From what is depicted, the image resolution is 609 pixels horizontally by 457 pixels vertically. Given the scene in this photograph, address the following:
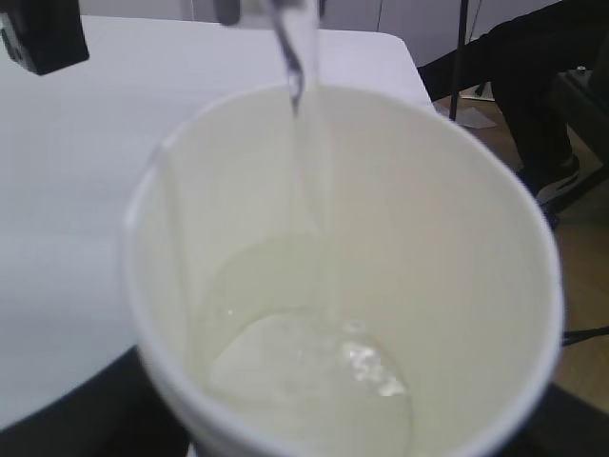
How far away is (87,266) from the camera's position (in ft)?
0.795

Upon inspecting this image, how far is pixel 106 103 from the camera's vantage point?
1.224ft

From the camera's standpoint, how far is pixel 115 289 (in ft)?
0.760

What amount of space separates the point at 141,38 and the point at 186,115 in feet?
0.558

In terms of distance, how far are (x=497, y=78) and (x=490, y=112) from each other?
646 millimetres

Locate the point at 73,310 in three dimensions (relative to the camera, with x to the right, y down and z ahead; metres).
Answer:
(-0.108, 0.046, 0.220)

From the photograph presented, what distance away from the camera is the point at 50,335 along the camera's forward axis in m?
0.209

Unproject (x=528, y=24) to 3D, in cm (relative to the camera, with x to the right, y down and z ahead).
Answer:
(60.5, -51.0, 127.6)

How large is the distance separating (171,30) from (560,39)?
3.392 feet

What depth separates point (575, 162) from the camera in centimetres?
137.0

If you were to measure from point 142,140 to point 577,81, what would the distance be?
0.318 m

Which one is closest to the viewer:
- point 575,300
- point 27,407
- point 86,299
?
point 27,407

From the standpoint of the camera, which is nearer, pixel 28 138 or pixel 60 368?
pixel 60 368

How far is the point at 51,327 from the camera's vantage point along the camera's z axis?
212mm

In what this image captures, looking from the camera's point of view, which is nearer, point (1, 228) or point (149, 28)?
point (1, 228)

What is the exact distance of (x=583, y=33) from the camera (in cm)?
112.4

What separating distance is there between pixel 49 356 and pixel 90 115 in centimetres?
21.2

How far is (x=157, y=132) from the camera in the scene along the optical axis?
1.126 ft

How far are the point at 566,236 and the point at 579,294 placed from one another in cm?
22.7

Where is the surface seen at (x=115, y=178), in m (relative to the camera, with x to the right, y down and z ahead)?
(-0.120, -0.022, 0.299)

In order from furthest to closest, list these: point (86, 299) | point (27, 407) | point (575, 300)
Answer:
1. point (575, 300)
2. point (86, 299)
3. point (27, 407)

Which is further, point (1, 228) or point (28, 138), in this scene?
point (28, 138)

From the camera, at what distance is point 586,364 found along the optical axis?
103.5 centimetres
